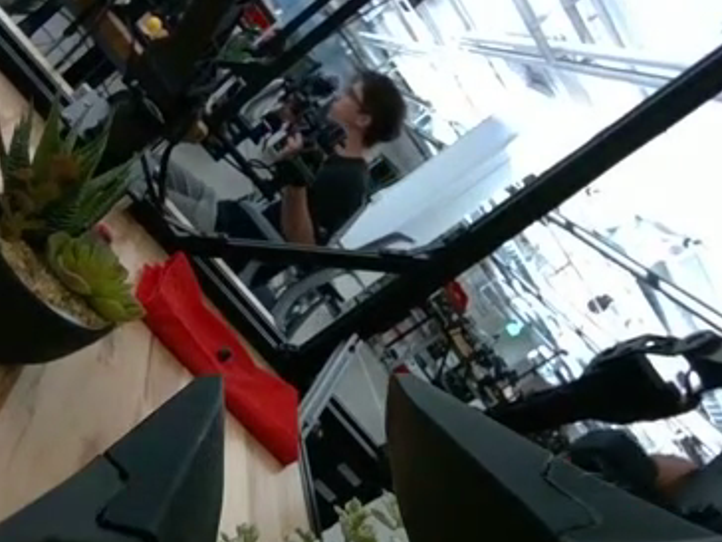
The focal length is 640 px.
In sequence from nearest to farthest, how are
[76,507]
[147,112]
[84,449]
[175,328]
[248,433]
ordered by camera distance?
1. [76,507]
2. [84,449]
3. [175,328]
4. [248,433]
5. [147,112]

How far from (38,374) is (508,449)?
36.6 centimetres

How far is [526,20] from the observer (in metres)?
4.455

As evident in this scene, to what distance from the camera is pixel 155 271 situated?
0.637 metres

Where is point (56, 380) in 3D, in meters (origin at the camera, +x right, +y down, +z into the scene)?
(-0.195, 0.070, 0.387)

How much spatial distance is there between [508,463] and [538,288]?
4674 mm

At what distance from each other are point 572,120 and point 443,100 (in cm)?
84.2

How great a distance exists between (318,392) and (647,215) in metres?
4.221

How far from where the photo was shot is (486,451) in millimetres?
79

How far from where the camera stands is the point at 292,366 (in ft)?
2.820

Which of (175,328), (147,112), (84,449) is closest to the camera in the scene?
(84,449)

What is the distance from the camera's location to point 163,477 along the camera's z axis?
0.215 feet

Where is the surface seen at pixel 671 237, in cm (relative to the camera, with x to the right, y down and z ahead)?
(195.1, -20.8, 446.3)

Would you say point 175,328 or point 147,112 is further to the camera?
point 147,112

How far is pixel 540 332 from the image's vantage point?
14.711 ft

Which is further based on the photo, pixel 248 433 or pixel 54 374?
pixel 248 433

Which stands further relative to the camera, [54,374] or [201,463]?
[54,374]

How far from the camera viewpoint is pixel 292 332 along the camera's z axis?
36.95 inches

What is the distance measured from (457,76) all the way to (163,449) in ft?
15.584

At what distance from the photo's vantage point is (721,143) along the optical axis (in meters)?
3.801

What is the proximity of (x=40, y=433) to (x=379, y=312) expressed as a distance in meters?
0.556

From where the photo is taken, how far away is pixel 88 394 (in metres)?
0.411

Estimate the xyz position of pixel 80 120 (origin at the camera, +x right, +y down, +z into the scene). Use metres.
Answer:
(-0.320, -0.173, 0.700)
